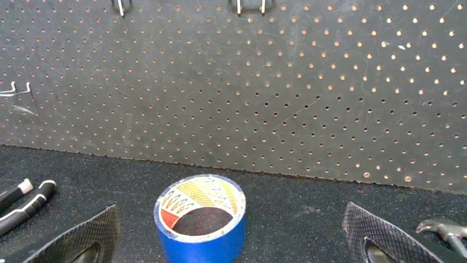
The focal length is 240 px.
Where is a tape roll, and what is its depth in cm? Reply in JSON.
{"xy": [200, 215], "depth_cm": 28.9}
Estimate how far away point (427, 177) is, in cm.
30.8
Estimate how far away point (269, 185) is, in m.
0.331
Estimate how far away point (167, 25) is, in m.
0.302
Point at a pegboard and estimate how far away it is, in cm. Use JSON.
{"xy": [311, 90], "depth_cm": 29.6}
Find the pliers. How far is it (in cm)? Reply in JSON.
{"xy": [22, 214], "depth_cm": 28.5}
